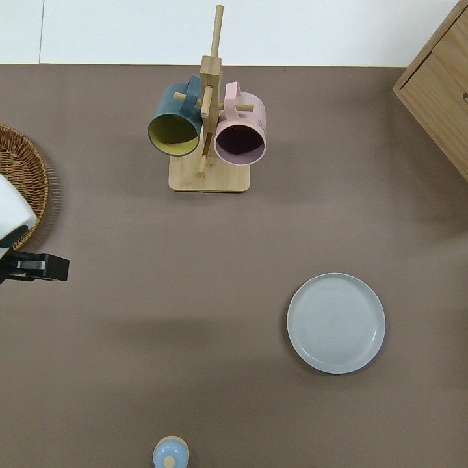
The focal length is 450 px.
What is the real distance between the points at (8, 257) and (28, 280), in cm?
6.5
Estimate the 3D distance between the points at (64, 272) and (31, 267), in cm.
5.1
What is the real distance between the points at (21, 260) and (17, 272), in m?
0.015
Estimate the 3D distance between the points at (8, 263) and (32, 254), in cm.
6.3
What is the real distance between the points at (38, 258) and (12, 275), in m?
0.037
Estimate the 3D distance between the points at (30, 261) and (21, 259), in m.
0.010
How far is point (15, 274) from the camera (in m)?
0.530
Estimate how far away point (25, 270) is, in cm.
51.7
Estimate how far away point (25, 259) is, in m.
0.517
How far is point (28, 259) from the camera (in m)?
0.522
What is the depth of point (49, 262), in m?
0.519
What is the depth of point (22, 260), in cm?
51.7
